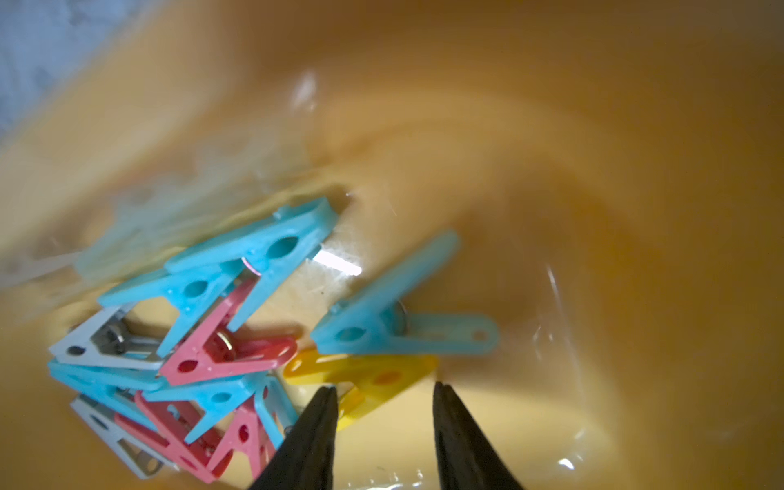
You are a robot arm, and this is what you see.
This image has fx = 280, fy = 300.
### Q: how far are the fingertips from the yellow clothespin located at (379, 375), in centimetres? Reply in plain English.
Straight-line range from the fingertips to the yellow clothespin located at (379, 375): 1.3 cm.

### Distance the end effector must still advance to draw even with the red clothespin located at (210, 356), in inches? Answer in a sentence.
Only counting the approach direction, the red clothespin located at (210, 356) is forward of the fingertip plane by 0.4 in.

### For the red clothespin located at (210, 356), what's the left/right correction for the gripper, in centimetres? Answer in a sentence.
The lateral offset of the red clothespin located at (210, 356) from the gripper fingertips is 6.6 cm to the left.

